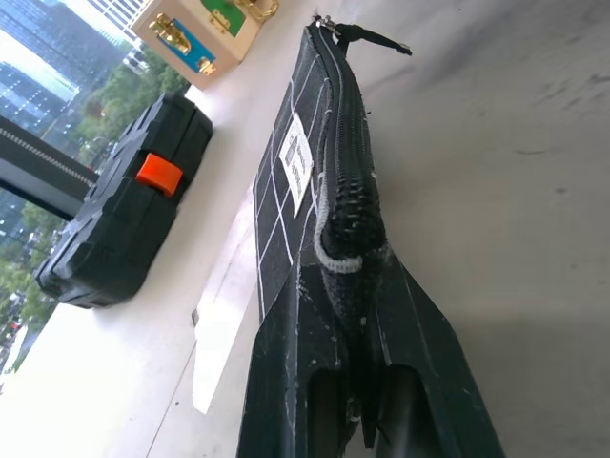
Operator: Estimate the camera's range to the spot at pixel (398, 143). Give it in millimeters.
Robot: About 192 mm
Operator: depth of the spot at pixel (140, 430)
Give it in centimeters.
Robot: About 21 cm
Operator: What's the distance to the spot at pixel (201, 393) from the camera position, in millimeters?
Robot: About 193 mm
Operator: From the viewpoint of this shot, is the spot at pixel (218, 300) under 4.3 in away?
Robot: No
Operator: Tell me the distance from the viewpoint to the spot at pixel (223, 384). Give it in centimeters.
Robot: About 19 cm
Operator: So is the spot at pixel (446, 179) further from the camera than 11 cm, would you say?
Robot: Yes
